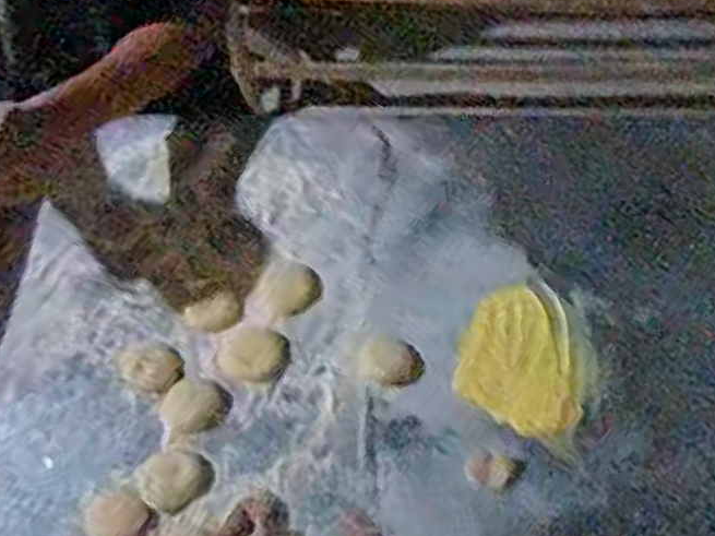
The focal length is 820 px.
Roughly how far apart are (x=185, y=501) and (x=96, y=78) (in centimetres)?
42.9

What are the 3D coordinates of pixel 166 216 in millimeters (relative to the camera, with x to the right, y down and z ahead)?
(-194, -54, 853)

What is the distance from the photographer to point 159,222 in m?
0.851

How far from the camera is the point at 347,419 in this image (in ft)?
2.355

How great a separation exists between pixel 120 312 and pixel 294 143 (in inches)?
9.76

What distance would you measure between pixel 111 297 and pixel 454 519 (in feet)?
1.274

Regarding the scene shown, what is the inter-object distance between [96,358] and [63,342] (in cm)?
3.7

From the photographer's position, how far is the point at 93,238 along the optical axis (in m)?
0.854

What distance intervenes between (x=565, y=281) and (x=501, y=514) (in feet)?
0.747

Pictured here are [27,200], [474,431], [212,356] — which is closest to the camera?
[474,431]

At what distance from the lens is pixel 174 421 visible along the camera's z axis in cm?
73.5

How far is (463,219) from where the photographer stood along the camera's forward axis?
0.820 metres

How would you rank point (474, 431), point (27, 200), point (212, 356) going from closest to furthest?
point (474, 431) → point (212, 356) → point (27, 200)

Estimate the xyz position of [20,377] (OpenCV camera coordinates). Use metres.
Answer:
(-0.302, 0.096, 0.772)

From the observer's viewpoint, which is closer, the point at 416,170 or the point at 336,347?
the point at 336,347

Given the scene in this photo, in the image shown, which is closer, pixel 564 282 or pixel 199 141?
pixel 564 282

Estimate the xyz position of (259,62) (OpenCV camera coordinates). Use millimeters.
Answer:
(-111, -235, 931)

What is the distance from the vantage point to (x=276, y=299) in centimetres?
78.6

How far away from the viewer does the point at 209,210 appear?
84.9 centimetres

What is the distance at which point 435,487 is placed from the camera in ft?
2.213

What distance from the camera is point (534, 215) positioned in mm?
814

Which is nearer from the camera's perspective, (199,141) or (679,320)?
(679,320)

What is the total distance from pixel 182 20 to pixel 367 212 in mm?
305
